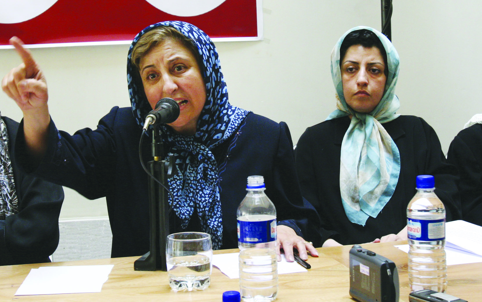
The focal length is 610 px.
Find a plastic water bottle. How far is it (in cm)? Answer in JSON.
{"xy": [426, 239], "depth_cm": 99.7}
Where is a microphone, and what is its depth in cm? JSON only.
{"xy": [163, 113], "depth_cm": 112.4}
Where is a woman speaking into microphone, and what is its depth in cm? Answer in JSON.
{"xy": [190, 139], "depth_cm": 145.2}
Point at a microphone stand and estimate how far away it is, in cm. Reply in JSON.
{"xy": [157, 208], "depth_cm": 116.9}
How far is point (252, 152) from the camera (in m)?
1.518
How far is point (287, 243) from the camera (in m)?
1.259
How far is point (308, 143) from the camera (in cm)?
186.7
